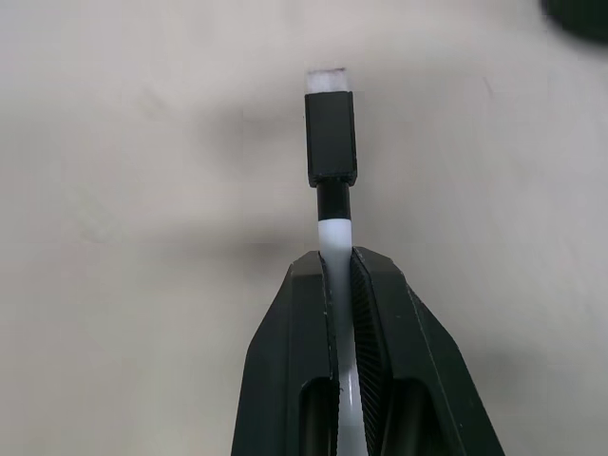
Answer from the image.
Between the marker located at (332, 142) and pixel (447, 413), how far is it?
Pixel (447, 413) and the marker located at (332, 142) sit about 2.6 inches from each other.
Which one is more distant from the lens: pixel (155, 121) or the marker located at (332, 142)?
Of the pair pixel (155, 121) and the marker located at (332, 142), the one farther out is pixel (155, 121).
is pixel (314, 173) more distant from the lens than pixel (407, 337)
yes
